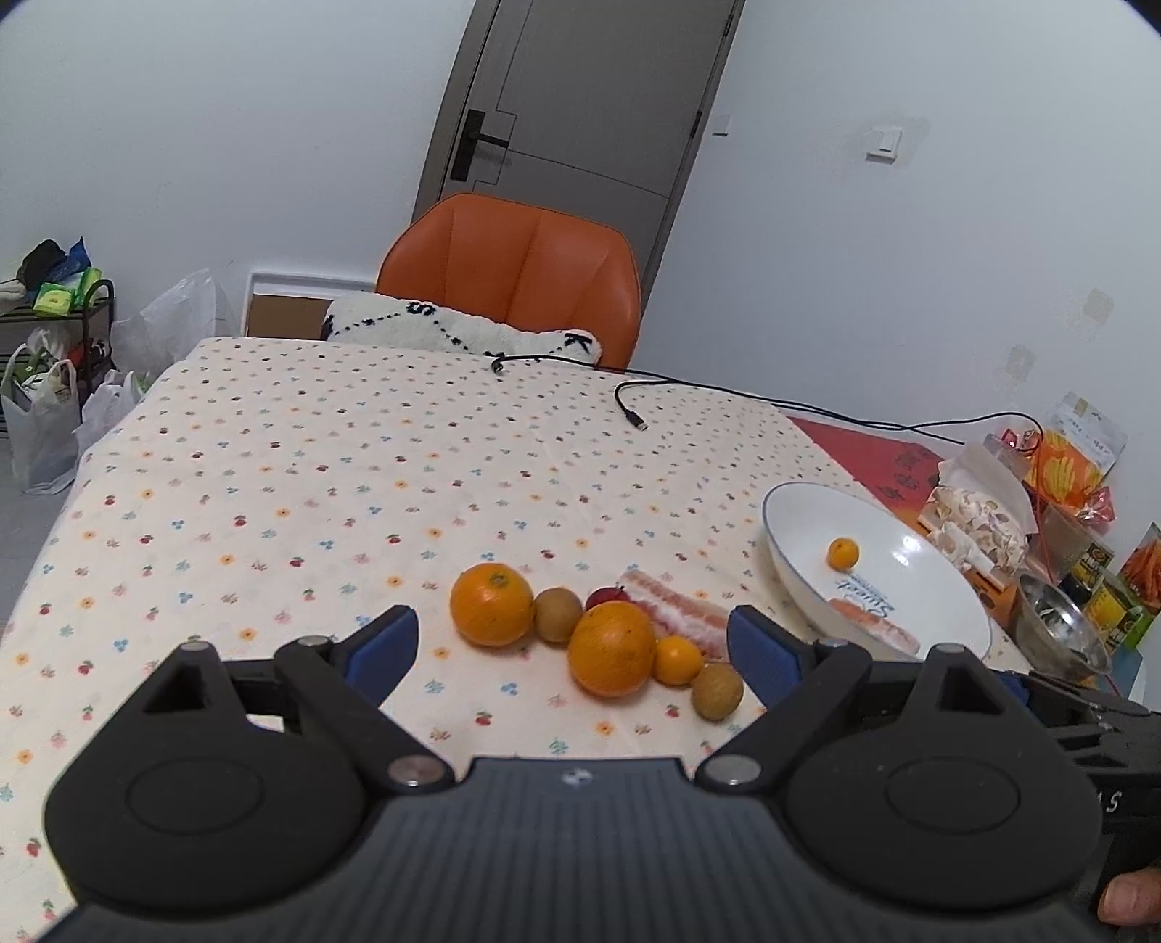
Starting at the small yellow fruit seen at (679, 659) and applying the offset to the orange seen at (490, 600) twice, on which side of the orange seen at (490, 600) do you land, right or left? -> left
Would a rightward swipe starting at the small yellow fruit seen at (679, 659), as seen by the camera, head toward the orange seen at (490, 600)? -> no
